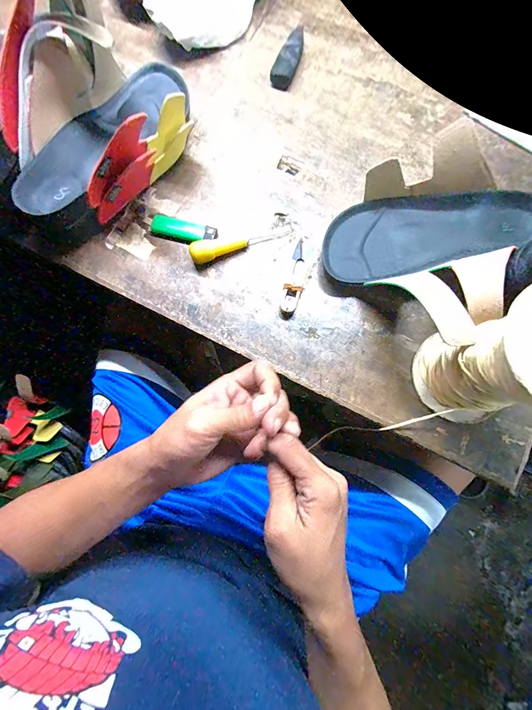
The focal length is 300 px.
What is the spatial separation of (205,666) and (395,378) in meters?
0.357

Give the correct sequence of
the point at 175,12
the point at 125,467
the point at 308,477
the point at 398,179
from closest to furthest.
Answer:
the point at 308,477 < the point at 125,467 < the point at 398,179 < the point at 175,12

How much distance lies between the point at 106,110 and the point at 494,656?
1.569 m

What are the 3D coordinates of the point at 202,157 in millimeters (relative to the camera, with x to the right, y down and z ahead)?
(-85, -262, 399)

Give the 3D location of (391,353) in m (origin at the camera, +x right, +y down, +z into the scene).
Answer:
(0.146, -0.002, 0.351)

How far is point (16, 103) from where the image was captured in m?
0.303

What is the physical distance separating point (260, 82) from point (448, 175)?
0.290 meters

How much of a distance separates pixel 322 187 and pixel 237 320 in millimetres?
210

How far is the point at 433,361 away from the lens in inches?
13.13

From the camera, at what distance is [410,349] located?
34.9 cm

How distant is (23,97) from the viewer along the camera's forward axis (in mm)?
304

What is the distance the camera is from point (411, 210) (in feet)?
1.203

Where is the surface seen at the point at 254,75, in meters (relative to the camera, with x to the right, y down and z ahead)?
(-0.016, -0.392, 0.422)

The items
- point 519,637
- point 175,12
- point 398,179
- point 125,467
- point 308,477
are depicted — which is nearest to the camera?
point 308,477

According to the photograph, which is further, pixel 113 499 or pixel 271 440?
pixel 113 499

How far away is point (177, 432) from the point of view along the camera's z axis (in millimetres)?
238

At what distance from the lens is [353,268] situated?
35.7 centimetres

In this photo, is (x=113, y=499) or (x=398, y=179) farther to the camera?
(x=398, y=179)

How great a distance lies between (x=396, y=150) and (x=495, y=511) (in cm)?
109.9

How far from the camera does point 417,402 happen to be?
33.8cm

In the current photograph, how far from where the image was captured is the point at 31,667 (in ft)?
0.621

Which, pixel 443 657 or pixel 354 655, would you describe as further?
pixel 443 657

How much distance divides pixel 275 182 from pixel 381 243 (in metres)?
0.160
